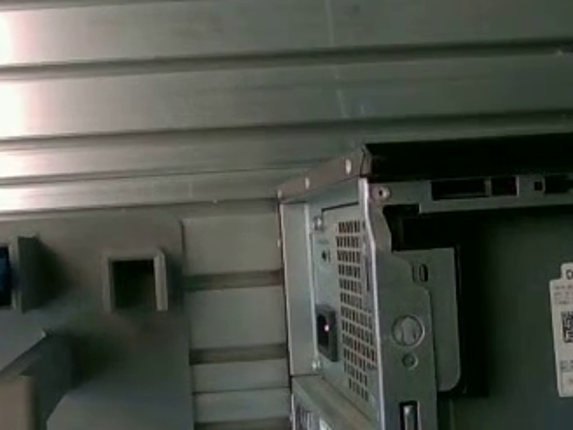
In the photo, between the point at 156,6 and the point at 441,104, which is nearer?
the point at 156,6

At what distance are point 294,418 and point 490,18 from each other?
0.806 feet

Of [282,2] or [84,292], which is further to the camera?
[282,2]

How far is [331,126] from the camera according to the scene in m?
0.39

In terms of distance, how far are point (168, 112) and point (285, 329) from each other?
0.13 meters

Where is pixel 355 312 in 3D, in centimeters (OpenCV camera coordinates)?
(2.8, 4.0, 29.4)

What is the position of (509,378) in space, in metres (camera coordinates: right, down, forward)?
(0.070, 0.052, 0.232)

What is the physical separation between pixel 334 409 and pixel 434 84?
19.4 centimetres

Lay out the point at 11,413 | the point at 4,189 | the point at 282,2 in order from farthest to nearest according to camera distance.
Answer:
the point at 282,2, the point at 4,189, the point at 11,413

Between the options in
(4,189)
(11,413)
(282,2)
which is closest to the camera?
(11,413)

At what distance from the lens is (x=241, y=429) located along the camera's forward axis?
0.37 m

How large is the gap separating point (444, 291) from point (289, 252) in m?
0.16

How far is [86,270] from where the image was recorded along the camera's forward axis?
0.36 meters

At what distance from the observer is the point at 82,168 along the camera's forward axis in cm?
36.4

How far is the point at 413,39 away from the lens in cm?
39.8

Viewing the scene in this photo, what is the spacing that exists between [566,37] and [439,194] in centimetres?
24.1

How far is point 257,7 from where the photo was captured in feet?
1.26

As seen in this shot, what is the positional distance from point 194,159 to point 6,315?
13.0cm

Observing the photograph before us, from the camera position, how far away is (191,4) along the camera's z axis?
377 millimetres

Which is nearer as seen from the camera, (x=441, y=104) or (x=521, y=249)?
(x=521, y=249)

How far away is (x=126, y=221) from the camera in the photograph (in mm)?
363

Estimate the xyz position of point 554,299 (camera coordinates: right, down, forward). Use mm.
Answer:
(85, 27, 235)

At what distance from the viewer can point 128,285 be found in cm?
34.5
